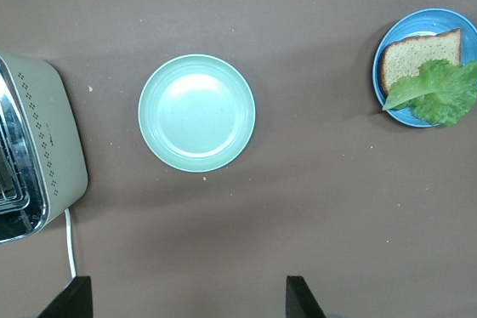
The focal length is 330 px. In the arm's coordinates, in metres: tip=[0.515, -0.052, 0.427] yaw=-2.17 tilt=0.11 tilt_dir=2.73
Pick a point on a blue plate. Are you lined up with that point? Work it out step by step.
Blue plate: at (195, 105)
Going straight down, the gripper lands at: (200, 146)
Gap right in the picture ≈ -0.006 m
Gap up in the picture ≈ 0.071 m
Picture right, in the arm's axes = (cos(yaw), sin(yaw)) = (cos(-2.17), sin(-2.17)) = (-0.564, -0.826)
Picture up, in the arm's axes = (-sin(yaw), cos(yaw)) = (0.826, -0.564)
Move = gap right × picture right + gap up × picture up = -0.006 × (-0.564, -0.826) + 0.071 × (0.826, -0.564) = (0.062, -0.035) m
New position = tip + move = (0.515, -0.052) + (0.062, -0.035) = (0.577, -0.087) m
Distance to move = √(0.062² + (-0.035)²) = 0.071 m
Lined up (within 0.02 m)? 0.071 ≥ 0.02, so no
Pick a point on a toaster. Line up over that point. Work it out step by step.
Toaster: at (2, 101)
Going straight down, the gripper lands at: (200, 146)
Gap right in the picture ≈ -0.232 m
Gap up in the picture ≈ 0.088 m
Picture right, in the arm's axes = (cos(yaw), sin(yaw)) = (cos(-2.17), sin(-2.17)) = (-0.564, -0.826)
Picture up, in the arm's axes = (-sin(yaw), cos(yaw)) = (0.826, -0.564)
Move = gap right × picture right + gap up × picture up = -0.232 × (-0.564, -0.826) + 0.088 × (0.826, -0.564) = (0.204, 0.142) m
New position = tip + move = (0.515, -0.052) + (0.204, 0.142) = (0.719, 0.090) m
Distance to move = √(0.204² + 0.142²) = 0.249 m
Lined up before the move (within 0.02 m)? 0.249 ≥ 0.02, so no
